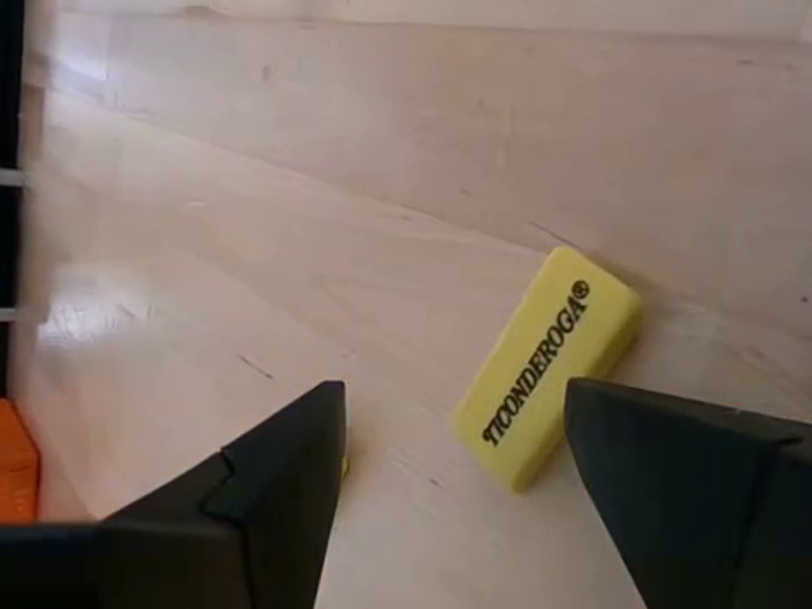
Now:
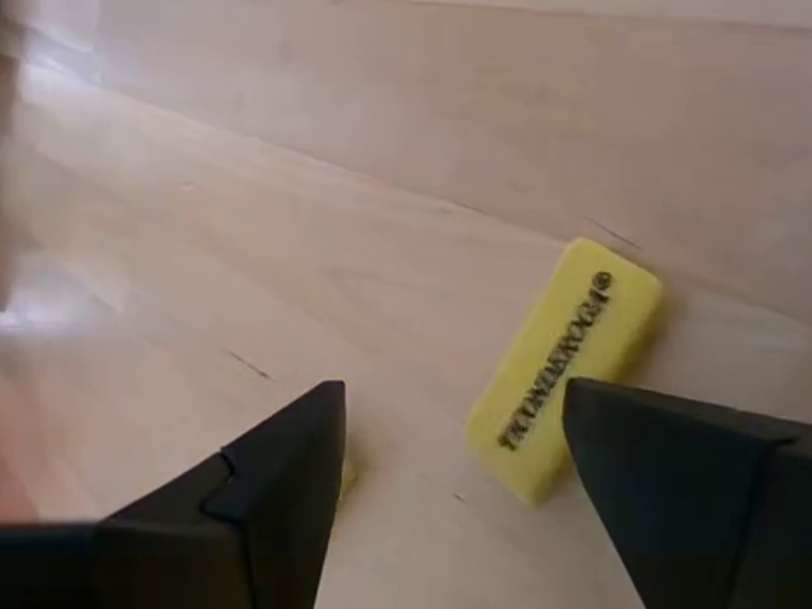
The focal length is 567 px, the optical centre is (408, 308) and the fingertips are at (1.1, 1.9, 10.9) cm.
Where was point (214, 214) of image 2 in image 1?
[219, 228]
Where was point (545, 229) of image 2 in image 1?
[501, 235]
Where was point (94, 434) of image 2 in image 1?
[130, 435]
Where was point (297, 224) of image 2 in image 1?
[290, 236]
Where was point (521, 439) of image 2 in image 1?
[503, 435]
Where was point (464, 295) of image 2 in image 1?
[438, 299]
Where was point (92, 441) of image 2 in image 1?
[129, 442]
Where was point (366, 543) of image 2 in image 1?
[364, 530]
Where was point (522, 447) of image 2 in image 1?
[503, 442]
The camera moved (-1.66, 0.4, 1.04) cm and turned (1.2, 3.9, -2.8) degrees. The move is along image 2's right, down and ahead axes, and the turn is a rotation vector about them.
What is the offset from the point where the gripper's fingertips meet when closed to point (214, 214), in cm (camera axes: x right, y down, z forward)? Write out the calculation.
In image 1: (219, 228)
Lens distortion: small
Without the rotation = (219, 228) rotated by (-1.2, -3.9, 2.8) degrees = (180, 228)
Shift in x = 180 - 214 = -34 px
Pixels from centre = 180 - 408 = -228 px
Depth = (focal length * move right - pixels from centre * move ahead) / shift = (567 * (-1.66) - (-228) * 1.04) / (-34) = (-941.22 - (-237.12)) / (-34) = -704.1 / (-34) = 20.7 cm
Right of the camera = (x - centre x) * depth / focal length = (214 - 408) * 20.7 / 567 = -7.1 cm
Down from the camera = (y - centre y) * depth / focal length = (214 - 308) * 20.7 / 567 = -3.4 cm
From the fingertips = (right, down, depth) - fingertips = (-7.1, -3.4, 20.7) - (1.1, 1.9, 10.9) = (-8.2, -5.3, 9.8) cm
Is that point where the fingertips would close? no
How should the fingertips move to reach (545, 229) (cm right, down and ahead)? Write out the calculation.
In image 1: (501, 235)
Lens distortion: small
Without the rotation = (501, 235) rotated by (-1.2, -3.9, 2.8) degrees = (465, 251)
Shift in x = 465 - 545 = -80 px
Pixels from centre = 465 - 408 = 57 px
Depth = (focal length * move right - pixels from centre * move ahead) / shift = (567 * (-1.66) - 57 * 1.04) / (-80) = (-941.22 - 59.28) / (-80) = -1000.5 / (-80) = 12.5 cm
Right of the camera = (x - centre x) * depth / focal length = (545 - 408) * 12.5 / 567 = 3.0 cm
Down from the camera = (y - centre y) * depth / focal length = (229 - 308) * 12.5 / 567 = -1.7 cm
From the fingertips = (right, down, depth) - fingertips = (3.0, -1.7, 12.5) - (1.1, 1.9, 10.9) = (1.9, -3.6, 1.6) cm
Is that point where the fingertips would close? no
